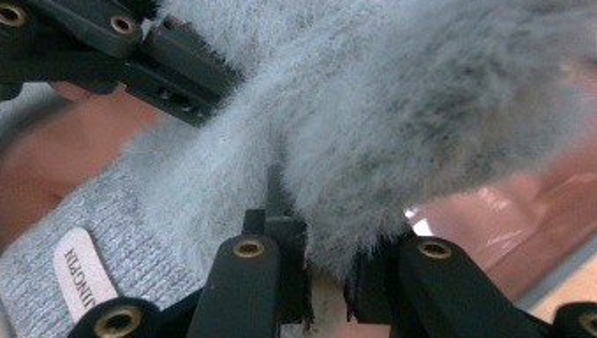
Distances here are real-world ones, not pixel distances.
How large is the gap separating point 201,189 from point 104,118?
0.495ft

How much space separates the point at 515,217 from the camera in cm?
22.9

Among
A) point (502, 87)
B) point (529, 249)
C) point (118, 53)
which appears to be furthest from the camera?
point (529, 249)

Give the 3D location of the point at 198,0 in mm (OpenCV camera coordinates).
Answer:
(-29, -48, 109)

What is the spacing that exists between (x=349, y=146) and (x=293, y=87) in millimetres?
23

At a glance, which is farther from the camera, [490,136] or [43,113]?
[43,113]

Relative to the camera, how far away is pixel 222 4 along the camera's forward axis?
0.097 meters

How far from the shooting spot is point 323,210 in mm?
79

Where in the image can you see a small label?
(85, 271)

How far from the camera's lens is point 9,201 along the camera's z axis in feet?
0.594

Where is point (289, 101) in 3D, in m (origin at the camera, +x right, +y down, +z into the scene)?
(-0.002, -0.016, 0.089)

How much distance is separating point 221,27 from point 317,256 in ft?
0.196

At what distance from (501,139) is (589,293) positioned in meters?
0.197

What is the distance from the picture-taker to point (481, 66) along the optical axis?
6.6 centimetres

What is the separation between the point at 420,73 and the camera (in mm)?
70

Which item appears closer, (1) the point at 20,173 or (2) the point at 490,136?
(2) the point at 490,136

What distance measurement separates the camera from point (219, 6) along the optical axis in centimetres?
9.9

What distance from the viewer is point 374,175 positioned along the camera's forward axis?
74 mm
